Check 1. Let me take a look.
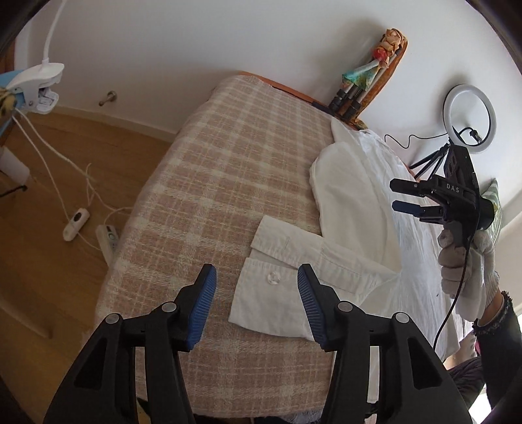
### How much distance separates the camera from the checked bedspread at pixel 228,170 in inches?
8.4 in

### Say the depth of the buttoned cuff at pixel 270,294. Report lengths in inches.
6.2 in

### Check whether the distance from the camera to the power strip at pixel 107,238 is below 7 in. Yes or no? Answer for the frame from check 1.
no

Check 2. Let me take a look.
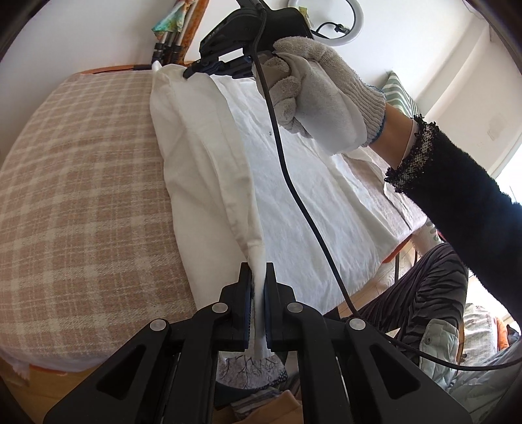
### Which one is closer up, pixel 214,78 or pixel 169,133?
pixel 169,133

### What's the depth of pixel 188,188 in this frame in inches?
6.6 in

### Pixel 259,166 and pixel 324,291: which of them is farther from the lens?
pixel 259,166

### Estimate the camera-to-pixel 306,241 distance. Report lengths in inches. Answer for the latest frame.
8.7 in

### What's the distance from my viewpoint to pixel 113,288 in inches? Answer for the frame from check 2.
4.7 in

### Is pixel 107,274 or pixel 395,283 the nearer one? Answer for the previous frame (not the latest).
pixel 107,274

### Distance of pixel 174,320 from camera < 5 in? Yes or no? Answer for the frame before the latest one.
yes

